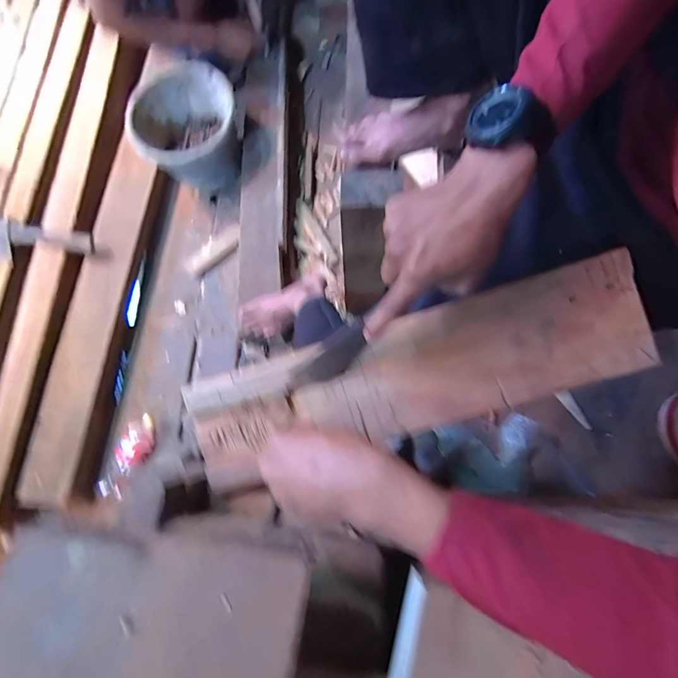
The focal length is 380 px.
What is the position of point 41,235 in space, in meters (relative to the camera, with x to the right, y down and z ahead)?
(-0.768, -0.269, 0.976)

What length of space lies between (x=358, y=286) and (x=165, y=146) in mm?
730

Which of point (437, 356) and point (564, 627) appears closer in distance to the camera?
point (564, 627)

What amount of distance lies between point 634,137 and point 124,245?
1.100 m

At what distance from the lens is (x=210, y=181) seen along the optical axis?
1.092 meters

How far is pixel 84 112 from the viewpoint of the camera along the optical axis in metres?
1.114

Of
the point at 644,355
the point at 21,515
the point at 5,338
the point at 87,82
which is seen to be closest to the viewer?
the point at 644,355

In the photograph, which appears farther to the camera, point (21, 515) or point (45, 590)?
point (21, 515)

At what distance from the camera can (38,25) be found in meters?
1.163

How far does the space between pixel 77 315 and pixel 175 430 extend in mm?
386

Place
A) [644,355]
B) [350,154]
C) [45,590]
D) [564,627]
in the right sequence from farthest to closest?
[350,154]
[644,355]
[45,590]
[564,627]

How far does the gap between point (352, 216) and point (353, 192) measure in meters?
0.034

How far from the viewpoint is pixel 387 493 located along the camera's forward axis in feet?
0.855

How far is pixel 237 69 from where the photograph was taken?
117.8 centimetres

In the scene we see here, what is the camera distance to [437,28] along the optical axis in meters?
0.433

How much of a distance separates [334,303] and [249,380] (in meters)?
0.638

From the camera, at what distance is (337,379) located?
1.308 feet

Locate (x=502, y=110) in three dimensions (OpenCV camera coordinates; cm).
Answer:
(11.7, -16.4, 27.0)

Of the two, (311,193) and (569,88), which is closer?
(569,88)

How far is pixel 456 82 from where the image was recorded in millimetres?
478

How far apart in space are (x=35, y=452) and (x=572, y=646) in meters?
1.061

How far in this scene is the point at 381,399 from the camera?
1.286 feet

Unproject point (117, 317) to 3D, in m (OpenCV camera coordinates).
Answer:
(-0.592, -0.058, 1.006)
